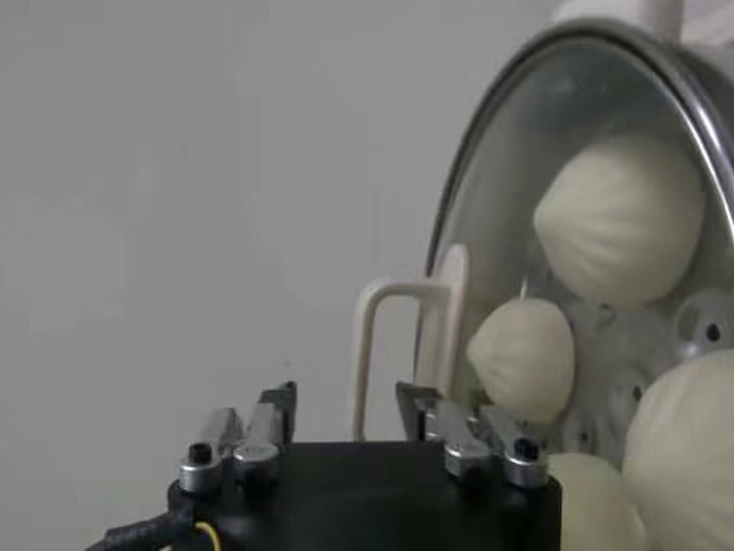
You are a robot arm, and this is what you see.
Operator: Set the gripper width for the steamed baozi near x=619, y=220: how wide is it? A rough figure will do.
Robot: That'd be about 3 inches.
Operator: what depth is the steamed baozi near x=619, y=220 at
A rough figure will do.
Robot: It's 8 inches away.
